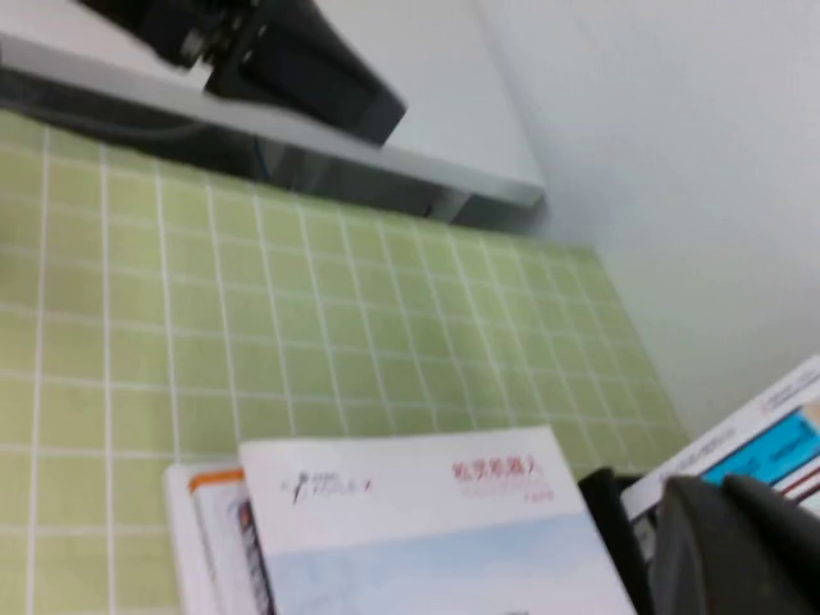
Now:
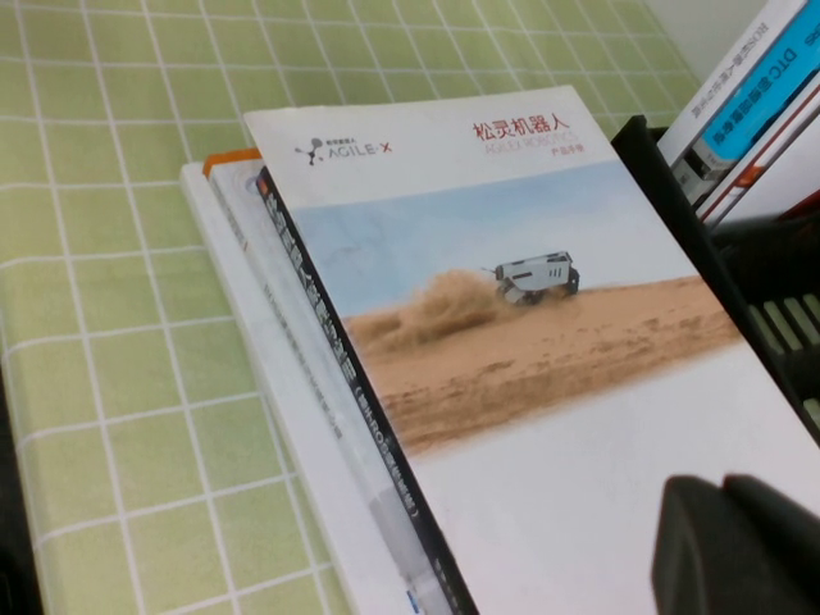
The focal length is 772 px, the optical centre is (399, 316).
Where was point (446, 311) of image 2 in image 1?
out of view
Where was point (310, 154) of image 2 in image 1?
[295, 491]
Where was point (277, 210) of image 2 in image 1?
[253, 547]
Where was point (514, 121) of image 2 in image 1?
[492, 461]
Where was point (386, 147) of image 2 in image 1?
[368, 485]
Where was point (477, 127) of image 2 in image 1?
[456, 466]
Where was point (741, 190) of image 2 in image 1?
hidden
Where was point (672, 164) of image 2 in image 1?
[633, 519]
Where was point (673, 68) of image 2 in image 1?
[640, 375]
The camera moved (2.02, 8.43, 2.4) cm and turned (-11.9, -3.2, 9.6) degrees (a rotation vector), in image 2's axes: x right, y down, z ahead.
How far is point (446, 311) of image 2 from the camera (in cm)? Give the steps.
In image 1: out of view, so can't triangulate
Depth by eye ≈ 33.9 cm
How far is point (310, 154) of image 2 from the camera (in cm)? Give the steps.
In image 1: (295, 491)
Lens distortion: small
Without the rotation = (295, 491) rotated by (11.9, 3.2, -9.6) degrees = (357, 339)
Disparity in y = 339 − 154 = 185 px
Pixels from centre = 339 − 316 = 23 px
Depth = (focal length × move down − pixels from centre × move ahead) / disparity = (772 × 8.43 − 23 × 2.4) / 185 = (6507.96 − 55.2) / 185 = 6452.76 / 185 = 34.9 cm
